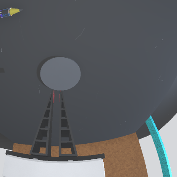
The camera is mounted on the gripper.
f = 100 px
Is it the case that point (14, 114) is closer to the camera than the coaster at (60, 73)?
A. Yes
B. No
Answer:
B
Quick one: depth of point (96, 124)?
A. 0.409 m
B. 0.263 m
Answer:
A
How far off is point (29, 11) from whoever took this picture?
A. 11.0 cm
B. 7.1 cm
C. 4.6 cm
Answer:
A
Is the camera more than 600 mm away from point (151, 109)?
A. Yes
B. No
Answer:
B
